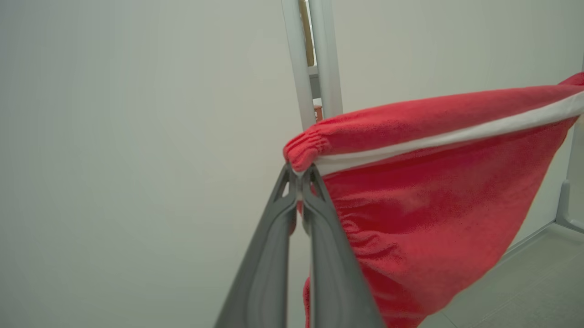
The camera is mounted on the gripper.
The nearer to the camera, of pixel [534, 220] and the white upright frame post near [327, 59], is the white upright frame post near [327, 59].
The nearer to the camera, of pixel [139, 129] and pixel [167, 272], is pixel [139, 129].
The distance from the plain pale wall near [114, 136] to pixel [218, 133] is 6.4 inches.
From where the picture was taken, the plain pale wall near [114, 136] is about 13.8 inches away.
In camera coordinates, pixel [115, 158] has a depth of 14.1 inches.
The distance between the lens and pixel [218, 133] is 15.4 inches.
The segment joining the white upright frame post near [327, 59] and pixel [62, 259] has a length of 23.3 inches.
